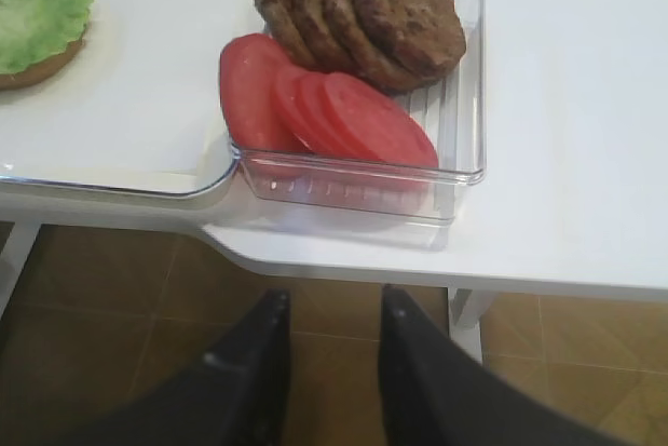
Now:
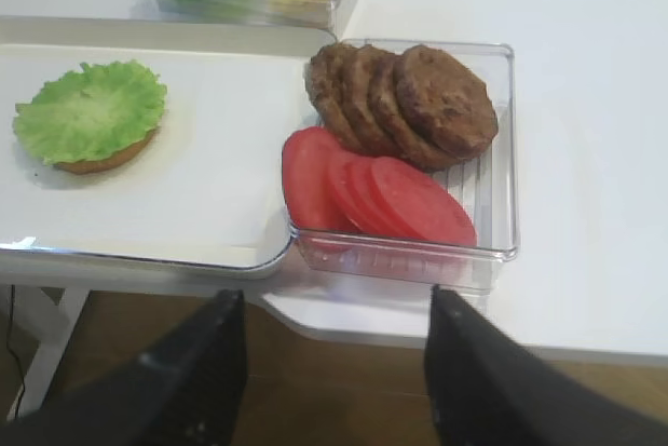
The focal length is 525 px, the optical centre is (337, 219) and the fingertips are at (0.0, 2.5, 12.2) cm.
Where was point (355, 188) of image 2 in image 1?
[306, 104]
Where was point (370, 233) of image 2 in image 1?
[322, 154]
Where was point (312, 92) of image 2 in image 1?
out of view
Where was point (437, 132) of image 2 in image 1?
[399, 46]
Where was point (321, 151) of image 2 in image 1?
[267, 63]
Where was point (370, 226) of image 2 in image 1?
[322, 146]
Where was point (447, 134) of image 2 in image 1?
[410, 48]
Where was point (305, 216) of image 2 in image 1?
[248, 134]
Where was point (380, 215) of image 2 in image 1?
[333, 135]
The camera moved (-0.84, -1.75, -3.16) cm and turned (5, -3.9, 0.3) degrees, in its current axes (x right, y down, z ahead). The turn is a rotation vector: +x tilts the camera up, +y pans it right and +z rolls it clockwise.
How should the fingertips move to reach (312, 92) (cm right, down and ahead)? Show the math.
Match in image 1: out of view, so can't triangulate
Estimated depth ≈ 35.7 cm
Right of the camera = (x - centre x) · depth / focal length = (312 - 337) · 35.7 / 525 = -1.7 cm
Down from the camera = (y - centre y) · depth / focal length = (92 - 219) · 35.7 / 525 = -8.6 cm
From the fingertips = (right, down, depth) - fingertips = (-1.7, -8.6, 35.7) - (0.0, 2.5, 12.2) = (-1.7, -11.1, 23.5) cm
Between the fingers? no
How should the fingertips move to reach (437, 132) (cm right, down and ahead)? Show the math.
Match in image 1: (399, 46)
Lens distortion: small
Corrected for the turn = (399, 46) rotated by (-5, 3.9, -0.3) degrees = (433, 94)
Parallax in y = 94 - 132 = -38 px
Pixels from centre = 94 - 219 = -125 px
Depth = (focal length · move down - pixels from centre · move ahead) / parallax = (525 · (-1.75) - (-125) · (-3.16)) / (-38) = (-918.75 - 395) / (-38) = -1313.75 / (-38) = 34.6 cm
Right of the camera = (x - centre x) · depth / focal length = (437 - 337) · 34.6 / 525 = 6.6 cm
Down from the camera = (y - centre y) · depth / focal length = (132 - 219) · 34.6 / 525 = -5.7 cm
From the fingertips = (right, down, depth) - fingertips = (6.6, -5.7, 34.6) - (0.0, 2.5, 12.2) = (6.6, -8.2, 22.4) cm
Between the fingers? no
